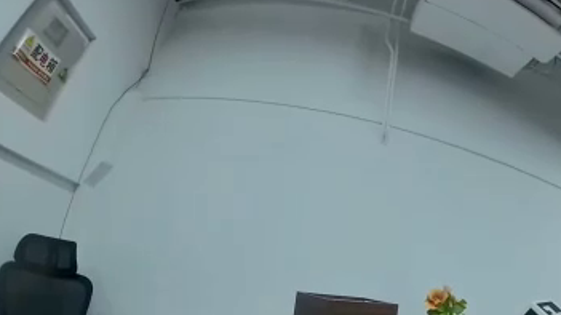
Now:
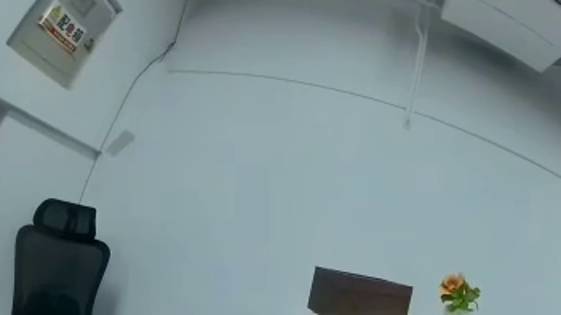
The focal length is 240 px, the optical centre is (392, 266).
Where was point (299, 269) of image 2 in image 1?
[283, 295]
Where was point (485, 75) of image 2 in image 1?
[457, 85]
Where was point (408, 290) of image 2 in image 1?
[393, 308]
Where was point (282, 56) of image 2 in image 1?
[255, 78]
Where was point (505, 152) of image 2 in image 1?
[483, 159]
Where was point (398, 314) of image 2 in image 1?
out of view
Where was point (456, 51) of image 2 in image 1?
[427, 64]
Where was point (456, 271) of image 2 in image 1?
[441, 285]
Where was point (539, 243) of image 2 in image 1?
[523, 246]
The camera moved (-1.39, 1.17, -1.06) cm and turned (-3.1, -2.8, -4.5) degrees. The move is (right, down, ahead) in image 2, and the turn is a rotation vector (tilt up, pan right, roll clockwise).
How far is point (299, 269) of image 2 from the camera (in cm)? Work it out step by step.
In image 1: (283, 295)
Lens distortion: too large to triangulate
Depth ≈ 118.4 cm
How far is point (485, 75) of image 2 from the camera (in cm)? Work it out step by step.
In image 1: (457, 85)
Lens distortion: too large to triangulate
Depth ≈ 145.0 cm
